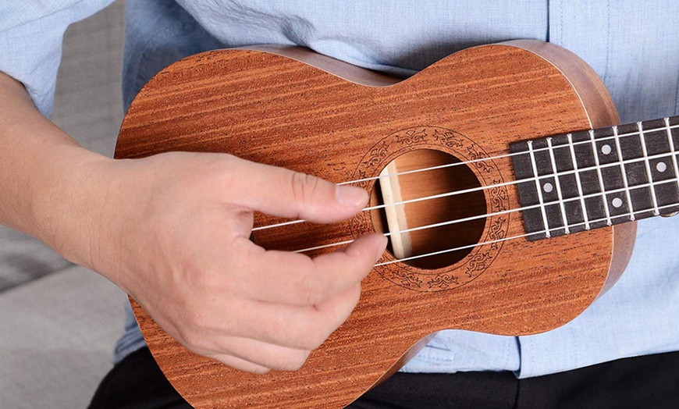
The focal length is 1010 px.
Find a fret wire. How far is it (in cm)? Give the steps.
Position in the image: (538, 188)
Edge pixels: (529, 140), (548, 237)
Size in pixels = √((548 - 529)² + (237 - 140)²) = 99 px
Actual size ≈ 4.6 cm
Depth = focal length · actual size / size in pixels = 1010 · 4.6 / 99 = 46.9 cm
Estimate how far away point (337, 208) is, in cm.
44.2
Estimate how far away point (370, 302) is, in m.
0.496
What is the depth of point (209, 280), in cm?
43.4
